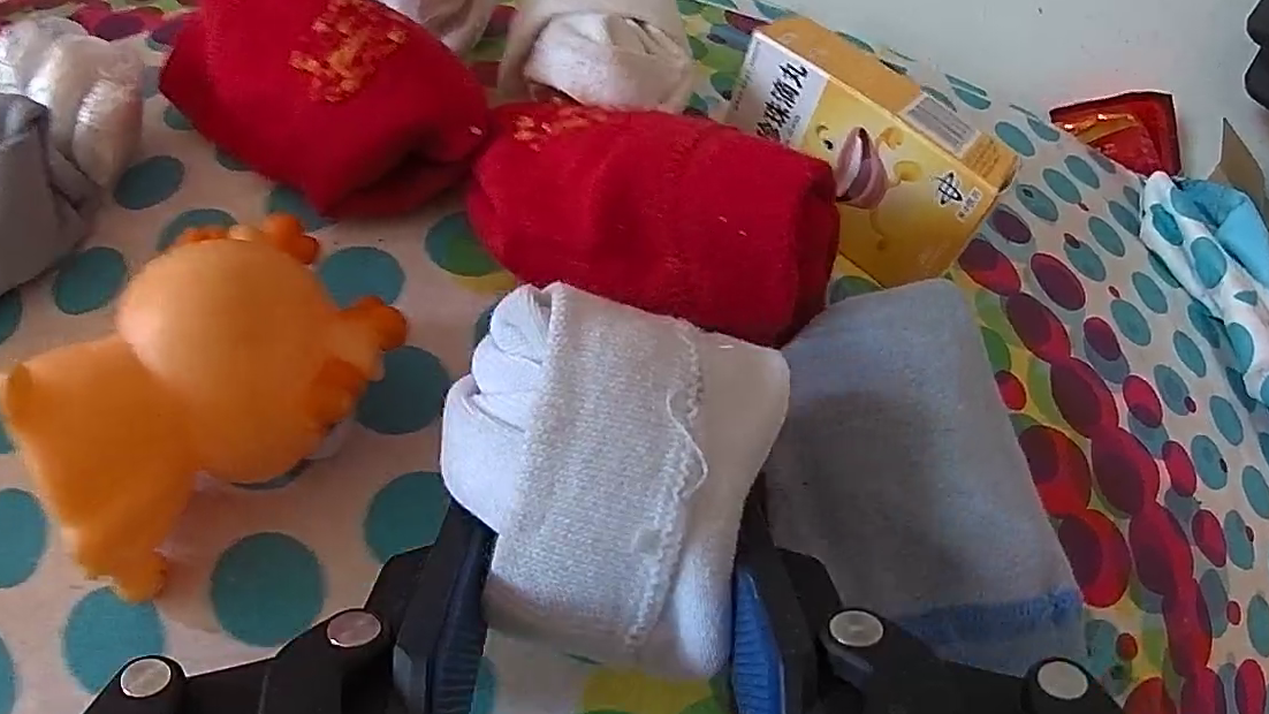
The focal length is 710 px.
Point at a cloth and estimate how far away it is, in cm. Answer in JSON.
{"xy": [603, 434], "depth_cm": 9.0}
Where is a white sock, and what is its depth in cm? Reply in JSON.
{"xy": [597, 33], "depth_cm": 17.9}
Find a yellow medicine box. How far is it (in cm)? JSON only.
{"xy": [917, 174], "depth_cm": 18.1}
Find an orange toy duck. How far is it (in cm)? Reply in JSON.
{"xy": [226, 366], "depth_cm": 10.7}
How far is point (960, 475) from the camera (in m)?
0.126
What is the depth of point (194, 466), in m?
0.106
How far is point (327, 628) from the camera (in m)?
0.076
